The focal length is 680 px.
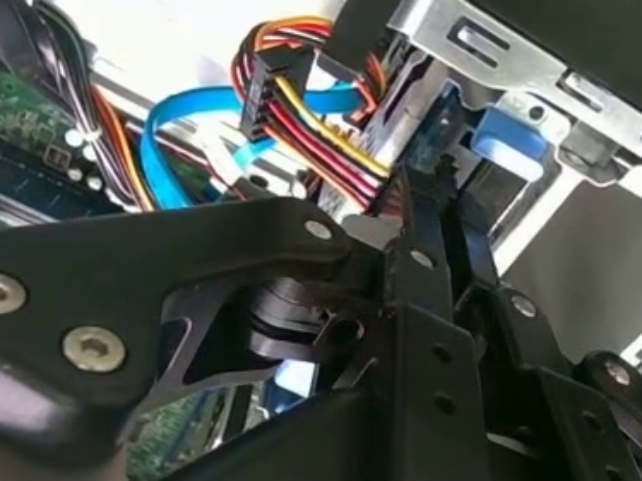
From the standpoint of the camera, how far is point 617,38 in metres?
0.121

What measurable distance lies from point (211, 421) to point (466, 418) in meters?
0.298

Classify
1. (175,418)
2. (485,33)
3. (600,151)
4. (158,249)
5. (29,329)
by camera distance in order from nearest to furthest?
(29,329)
(158,249)
(485,33)
(600,151)
(175,418)

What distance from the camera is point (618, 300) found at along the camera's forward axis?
19.6 centimetres

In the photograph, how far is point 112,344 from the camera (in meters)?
0.077

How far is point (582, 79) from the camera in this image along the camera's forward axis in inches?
5.12

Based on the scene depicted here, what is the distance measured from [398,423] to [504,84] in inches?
3.23

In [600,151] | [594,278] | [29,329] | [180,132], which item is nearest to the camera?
[29,329]

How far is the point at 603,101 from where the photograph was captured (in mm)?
132

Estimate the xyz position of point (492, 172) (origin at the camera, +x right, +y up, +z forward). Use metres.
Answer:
(0.041, 0.016, 0.160)

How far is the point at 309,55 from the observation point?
160 mm

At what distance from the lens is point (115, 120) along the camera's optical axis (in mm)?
262

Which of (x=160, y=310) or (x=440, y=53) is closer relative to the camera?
(x=160, y=310)

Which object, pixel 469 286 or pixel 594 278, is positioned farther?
pixel 594 278

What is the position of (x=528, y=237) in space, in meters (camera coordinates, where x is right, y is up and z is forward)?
(0.052, 0.001, 0.168)

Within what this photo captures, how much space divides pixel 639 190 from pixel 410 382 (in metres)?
0.099

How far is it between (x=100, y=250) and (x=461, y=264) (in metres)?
0.074

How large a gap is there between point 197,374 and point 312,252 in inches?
1.02

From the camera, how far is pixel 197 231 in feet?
0.335

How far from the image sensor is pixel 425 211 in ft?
0.457

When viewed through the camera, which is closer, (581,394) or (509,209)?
(581,394)

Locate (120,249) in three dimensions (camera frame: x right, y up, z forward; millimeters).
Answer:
(-26, -1, 92)
